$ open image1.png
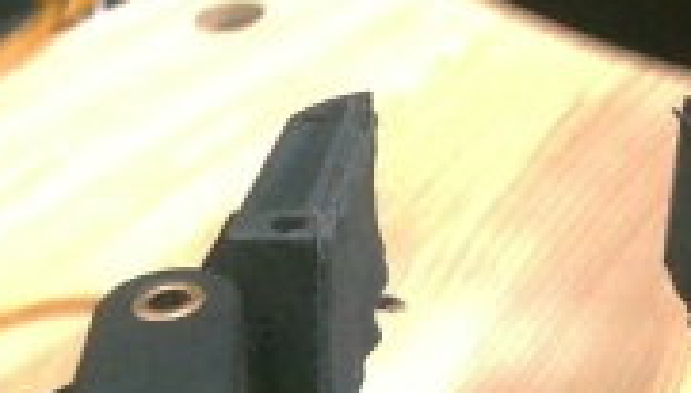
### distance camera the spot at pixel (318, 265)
In this image, the depth of the spot at pixel (318, 265) is roughly 3.0 inches.

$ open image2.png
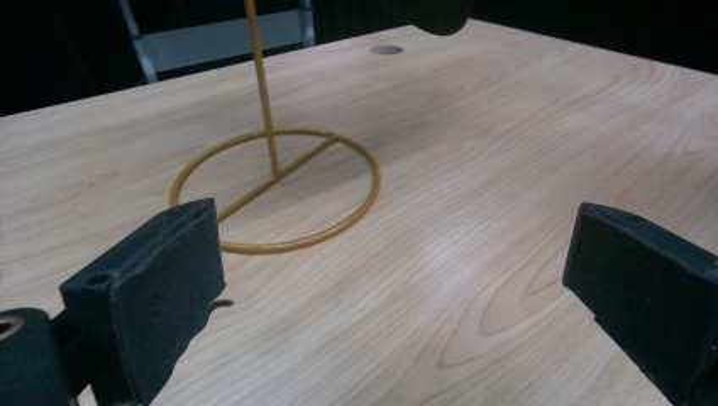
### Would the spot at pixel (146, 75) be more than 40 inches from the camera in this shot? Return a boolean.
true

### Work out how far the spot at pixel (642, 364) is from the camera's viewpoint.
The spot at pixel (642, 364) is at a depth of 2.8 inches.

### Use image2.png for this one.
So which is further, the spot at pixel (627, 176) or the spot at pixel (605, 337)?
Of the spot at pixel (627, 176) and the spot at pixel (605, 337), the more remote from the camera is the spot at pixel (627, 176).

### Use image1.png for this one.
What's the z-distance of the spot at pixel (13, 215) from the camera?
By my estimate, the spot at pixel (13, 215) is 17.1 inches from the camera.

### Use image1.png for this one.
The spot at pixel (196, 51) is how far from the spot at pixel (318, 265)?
From the spot at pixel (318, 265) to the spot at pixel (196, 51) it is 19.4 inches.

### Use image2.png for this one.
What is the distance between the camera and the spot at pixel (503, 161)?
The spot at pixel (503, 161) is at a depth of 12.2 inches.

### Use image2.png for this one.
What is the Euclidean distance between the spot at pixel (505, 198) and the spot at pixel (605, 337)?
The Euclidean distance from the spot at pixel (505, 198) to the spot at pixel (605, 337) measures 4.5 inches.

